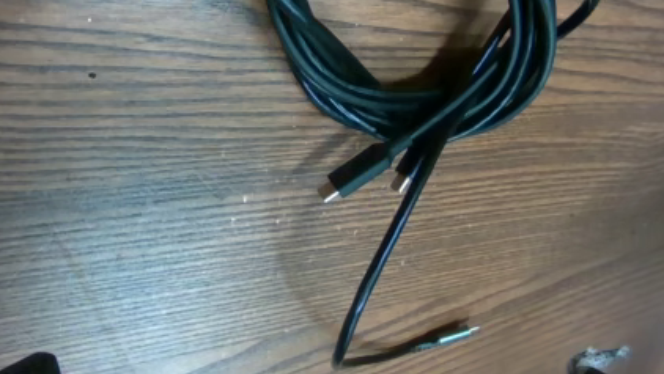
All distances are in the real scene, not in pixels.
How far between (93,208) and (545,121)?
0.218m

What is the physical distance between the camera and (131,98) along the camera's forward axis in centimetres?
17.5

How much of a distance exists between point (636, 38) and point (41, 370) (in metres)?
0.297

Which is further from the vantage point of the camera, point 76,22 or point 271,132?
point 271,132

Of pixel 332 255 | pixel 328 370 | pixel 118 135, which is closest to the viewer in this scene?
pixel 118 135

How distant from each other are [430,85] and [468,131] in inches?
1.18

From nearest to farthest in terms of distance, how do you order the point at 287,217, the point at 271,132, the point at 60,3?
the point at 60,3
the point at 271,132
the point at 287,217

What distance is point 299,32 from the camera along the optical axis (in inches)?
6.65

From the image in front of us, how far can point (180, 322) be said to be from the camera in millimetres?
225

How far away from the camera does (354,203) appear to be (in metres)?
0.237

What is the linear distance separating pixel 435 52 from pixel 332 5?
5.3 centimetres

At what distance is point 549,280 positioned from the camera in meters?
0.333

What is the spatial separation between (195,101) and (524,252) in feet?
0.712

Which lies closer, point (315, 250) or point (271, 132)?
point (271, 132)

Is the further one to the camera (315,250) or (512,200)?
(512,200)

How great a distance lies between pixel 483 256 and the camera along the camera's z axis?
0.294 m

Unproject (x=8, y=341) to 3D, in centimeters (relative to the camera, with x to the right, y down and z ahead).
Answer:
(-12.7, 6.1, 19.4)

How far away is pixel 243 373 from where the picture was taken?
0.255 meters

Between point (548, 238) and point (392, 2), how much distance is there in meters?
0.185

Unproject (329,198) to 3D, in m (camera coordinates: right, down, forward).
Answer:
(-0.001, 0.005, 0.227)

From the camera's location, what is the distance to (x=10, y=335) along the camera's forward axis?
0.193 metres

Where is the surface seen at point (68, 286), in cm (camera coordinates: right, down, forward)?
(-10.3, 3.9, 19.5)

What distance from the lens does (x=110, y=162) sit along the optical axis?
182 mm
